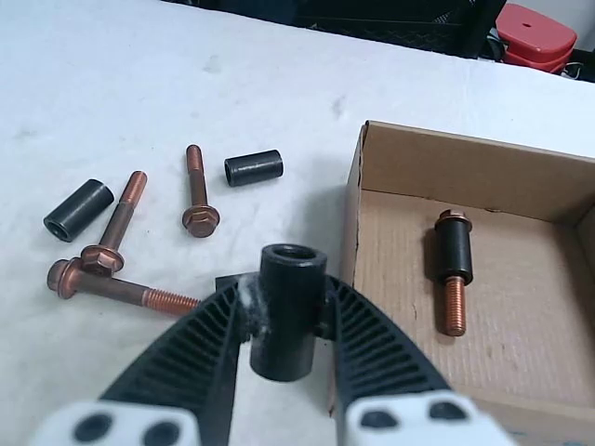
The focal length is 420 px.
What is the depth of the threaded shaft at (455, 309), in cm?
23.2
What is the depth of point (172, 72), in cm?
35.9
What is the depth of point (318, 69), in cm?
38.7
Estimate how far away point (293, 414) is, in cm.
18.4
